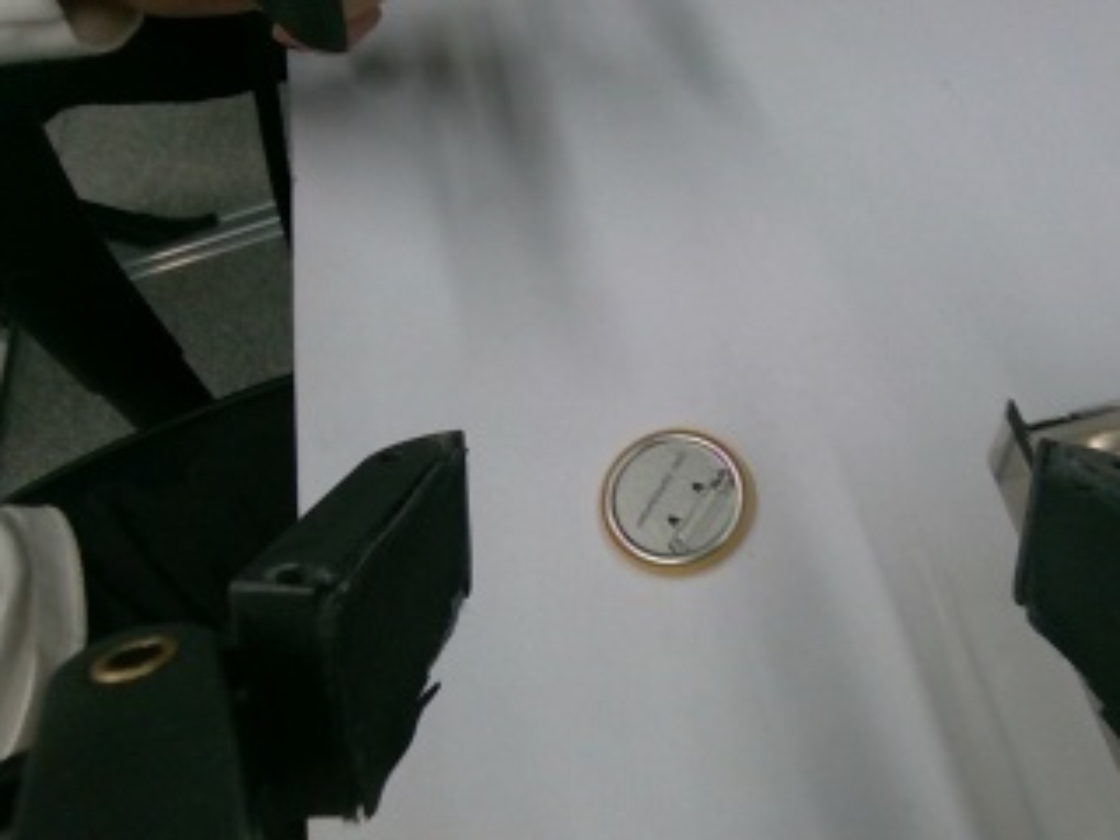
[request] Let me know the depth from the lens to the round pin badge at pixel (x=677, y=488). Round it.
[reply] roughly 23 centimeters
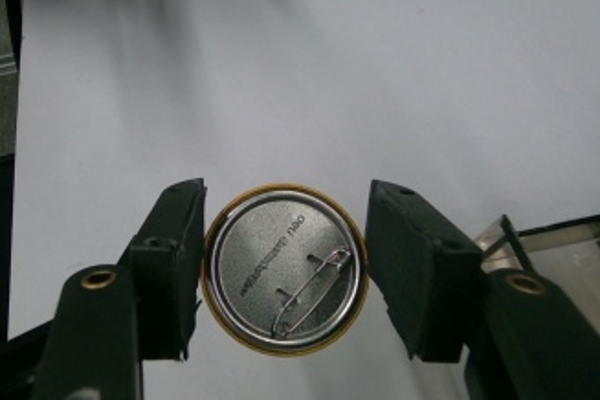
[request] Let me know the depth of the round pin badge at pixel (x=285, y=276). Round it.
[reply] roughly 9 centimeters
